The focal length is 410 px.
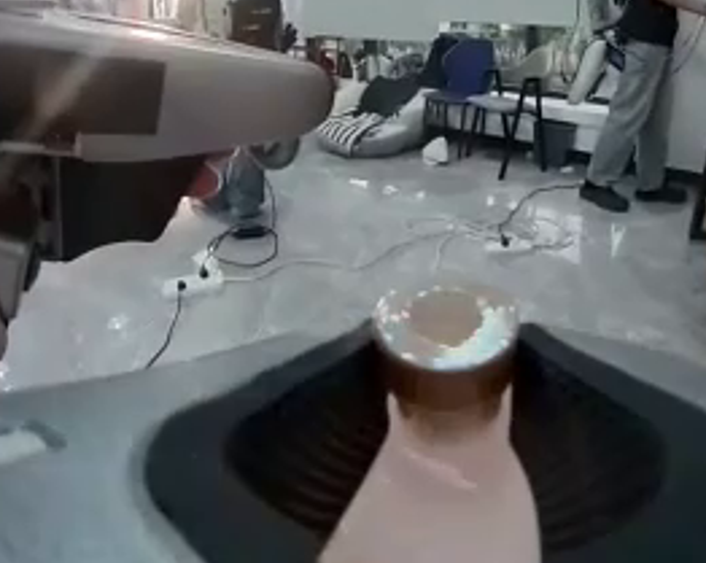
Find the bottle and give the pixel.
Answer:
(429, 550)

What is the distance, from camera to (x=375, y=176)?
258.0 centimetres

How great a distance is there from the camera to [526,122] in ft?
8.494

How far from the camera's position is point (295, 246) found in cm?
192.9

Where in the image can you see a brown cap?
[443, 351]

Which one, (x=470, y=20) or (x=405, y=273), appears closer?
(x=405, y=273)

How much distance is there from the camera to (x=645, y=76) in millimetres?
1436

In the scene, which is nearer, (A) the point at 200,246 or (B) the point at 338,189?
(A) the point at 200,246

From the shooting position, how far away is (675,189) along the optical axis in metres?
1.873

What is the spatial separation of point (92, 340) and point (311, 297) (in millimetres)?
800

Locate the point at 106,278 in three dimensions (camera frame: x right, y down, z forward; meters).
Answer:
(-1.072, 0.047, 1.773)

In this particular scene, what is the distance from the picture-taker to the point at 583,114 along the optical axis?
2.277 meters

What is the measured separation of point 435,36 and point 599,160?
78.35 inches

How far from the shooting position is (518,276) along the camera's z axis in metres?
1.567

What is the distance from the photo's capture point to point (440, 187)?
7.775ft

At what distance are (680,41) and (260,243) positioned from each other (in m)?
2.683

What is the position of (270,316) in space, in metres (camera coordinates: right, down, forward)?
(-0.292, 0.129, 1.540)

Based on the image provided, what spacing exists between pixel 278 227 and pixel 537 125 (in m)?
1.751

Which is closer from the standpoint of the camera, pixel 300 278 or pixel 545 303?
pixel 545 303
